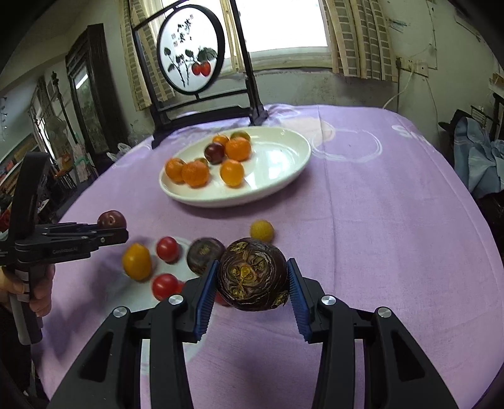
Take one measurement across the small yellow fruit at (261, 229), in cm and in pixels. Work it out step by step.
Real size ~ 2.6 cm
Endpoints: (250, 226), (274, 233)
Size in pixels = sqrt((274 - 250)**2 + (233 - 226)**2) = 25 px
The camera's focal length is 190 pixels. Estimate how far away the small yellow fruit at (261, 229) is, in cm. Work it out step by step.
Distance = focal length * real size / size in pixels = 190 * 2.6 / 25 = 19.8 cm
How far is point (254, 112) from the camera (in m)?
0.451
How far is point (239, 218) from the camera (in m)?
0.241
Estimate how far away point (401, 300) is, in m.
0.122
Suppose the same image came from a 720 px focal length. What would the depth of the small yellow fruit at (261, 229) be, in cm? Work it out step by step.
Distance = focal length * real size / size in pixels = 720 * 2.6 / 25 = 74.9 cm
